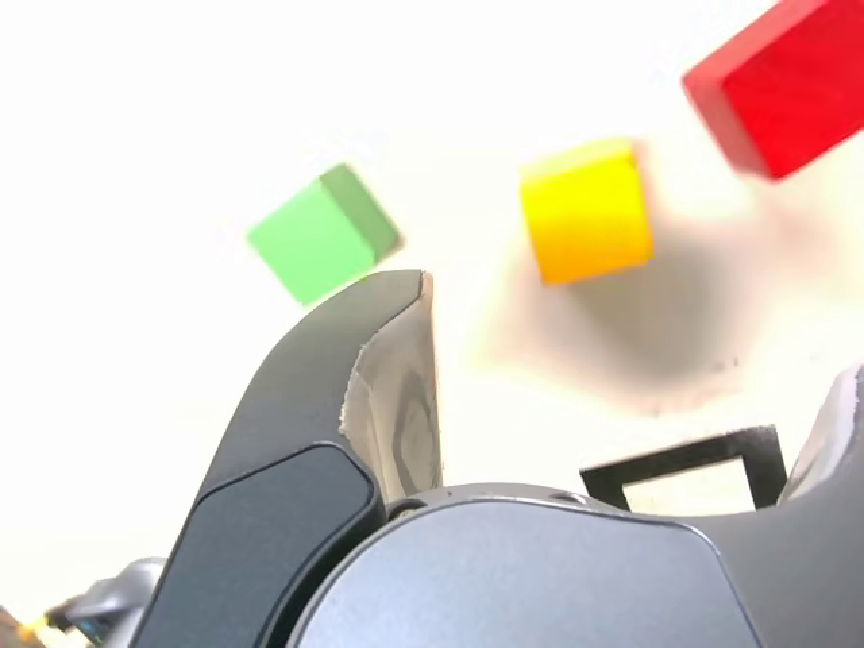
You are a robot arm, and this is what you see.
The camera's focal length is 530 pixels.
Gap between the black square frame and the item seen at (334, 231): 16.0 centimeters
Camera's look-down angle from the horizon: 63°
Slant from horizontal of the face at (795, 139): 1°
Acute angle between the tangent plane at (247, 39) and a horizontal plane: 0°
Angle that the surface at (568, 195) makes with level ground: 1°
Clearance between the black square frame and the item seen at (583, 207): 12.4 centimeters
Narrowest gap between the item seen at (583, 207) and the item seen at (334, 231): 5.6 centimeters
